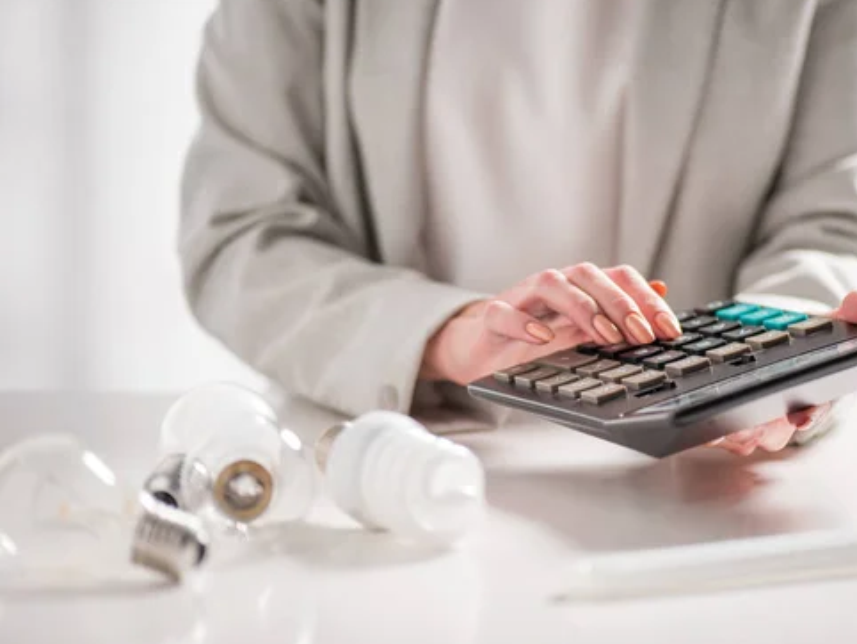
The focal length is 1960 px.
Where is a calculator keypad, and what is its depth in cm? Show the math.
Location: (667, 358)
Edge pixels: (500, 383), (827, 319)
Apparent span = √((827 - 500)² + (383 - 319)²) = 333 px
Physical span ≈ 14.2 cm
Depth = focal length × physical span / apparent span = 1960 × 14.2 / 333 = 83.6 cm
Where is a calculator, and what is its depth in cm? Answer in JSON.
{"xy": [710, 376], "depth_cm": 80.3}
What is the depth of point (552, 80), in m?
1.132
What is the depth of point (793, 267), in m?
1.030
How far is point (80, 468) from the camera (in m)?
0.729
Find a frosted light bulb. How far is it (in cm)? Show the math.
Location: (402, 477)
Edge pixels: (319, 442), (482, 513)
Apparent span = √((482 - 319)² + (513 - 442)²) = 178 px
Physical span ≈ 6.8 cm
Depth = focal length × physical span / apparent span = 1960 × 6.8 / 178 = 74.9 cm
